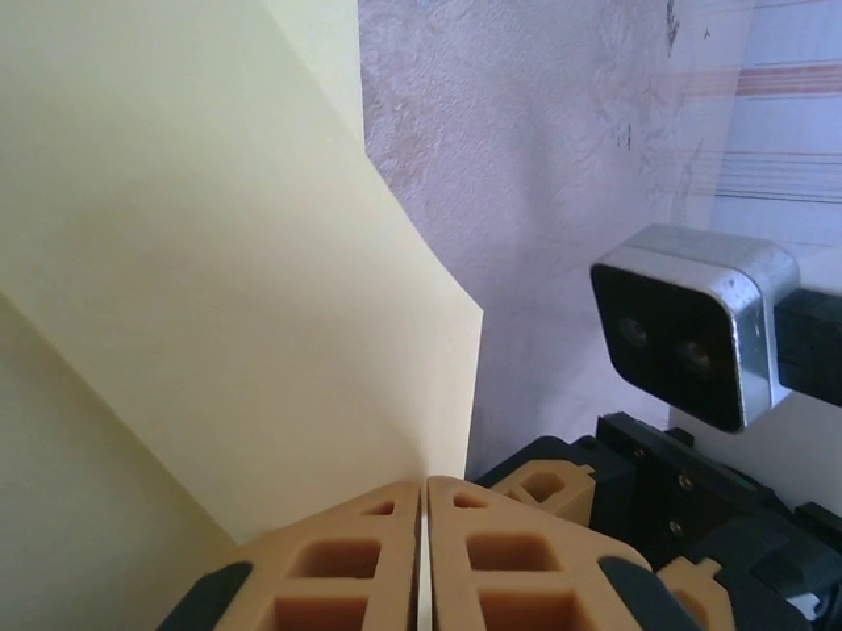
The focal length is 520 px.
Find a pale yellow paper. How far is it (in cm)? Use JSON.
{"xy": [208, 249], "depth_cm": 6.6}
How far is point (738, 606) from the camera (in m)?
0.101
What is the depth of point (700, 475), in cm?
13.7
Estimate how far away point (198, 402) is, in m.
0.069
